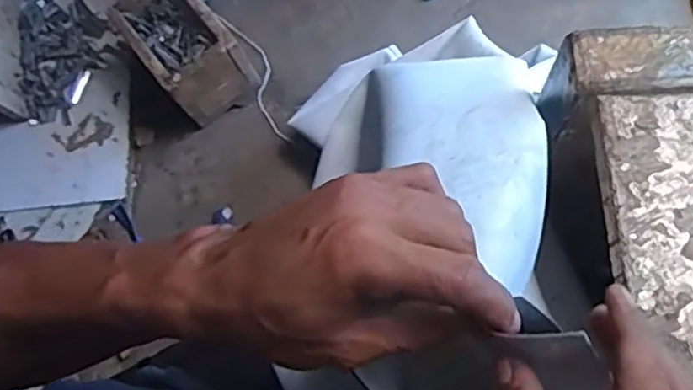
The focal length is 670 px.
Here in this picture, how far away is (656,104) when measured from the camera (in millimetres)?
449

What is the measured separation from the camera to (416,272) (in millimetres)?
270

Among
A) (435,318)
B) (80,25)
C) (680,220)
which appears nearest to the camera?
(435,318)

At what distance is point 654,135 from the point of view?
444 mm

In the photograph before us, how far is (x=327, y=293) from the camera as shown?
0.912 feet

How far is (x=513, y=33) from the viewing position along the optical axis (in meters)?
1.285

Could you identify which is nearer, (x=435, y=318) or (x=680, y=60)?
(x=435, y=318)

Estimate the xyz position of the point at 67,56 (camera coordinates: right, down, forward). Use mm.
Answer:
(-503, -258, 1303)

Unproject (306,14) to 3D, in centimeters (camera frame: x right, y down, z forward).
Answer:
(-7.5, -35.6, 132.9)

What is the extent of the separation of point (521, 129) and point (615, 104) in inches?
2.74

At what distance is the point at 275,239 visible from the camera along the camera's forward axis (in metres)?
0.296

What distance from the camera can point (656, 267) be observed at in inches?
16.53

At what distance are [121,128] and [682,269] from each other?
105.7 centimetres

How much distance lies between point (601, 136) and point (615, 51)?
2.52 inches

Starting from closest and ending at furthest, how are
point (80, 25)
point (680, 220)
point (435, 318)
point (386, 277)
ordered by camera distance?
point (386, 277) < point (435, 318) < point (680, 220) < point (80, 25)

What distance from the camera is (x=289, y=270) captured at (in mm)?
283

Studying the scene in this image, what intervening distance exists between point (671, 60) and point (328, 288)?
324 mm

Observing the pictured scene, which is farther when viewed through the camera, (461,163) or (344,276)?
(461,163)

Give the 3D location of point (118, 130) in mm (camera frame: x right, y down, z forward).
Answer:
(-398, -118, 1259)

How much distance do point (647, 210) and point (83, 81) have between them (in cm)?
111.5

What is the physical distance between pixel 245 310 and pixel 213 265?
28 mm

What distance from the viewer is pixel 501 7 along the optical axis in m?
1.287

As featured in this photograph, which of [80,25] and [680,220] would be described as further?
[80,25]
